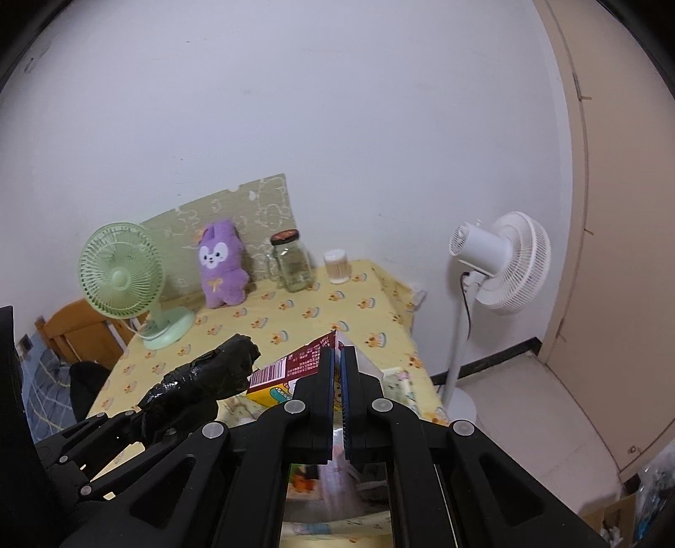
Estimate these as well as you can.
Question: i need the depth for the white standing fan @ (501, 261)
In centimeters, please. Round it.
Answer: 56cm

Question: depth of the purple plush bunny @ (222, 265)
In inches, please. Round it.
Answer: 24in

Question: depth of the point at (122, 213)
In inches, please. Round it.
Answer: 23in

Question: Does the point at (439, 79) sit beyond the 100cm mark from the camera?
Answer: No

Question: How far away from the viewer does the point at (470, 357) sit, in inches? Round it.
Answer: 41in

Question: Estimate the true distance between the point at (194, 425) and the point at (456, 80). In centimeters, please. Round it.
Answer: 90cm

